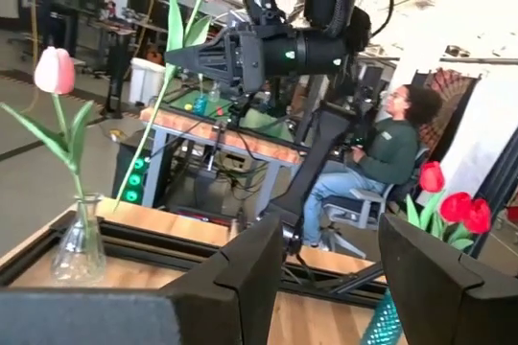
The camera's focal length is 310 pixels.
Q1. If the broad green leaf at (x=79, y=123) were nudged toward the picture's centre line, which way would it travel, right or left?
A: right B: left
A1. A

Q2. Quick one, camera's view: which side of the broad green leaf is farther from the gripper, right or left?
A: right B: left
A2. B

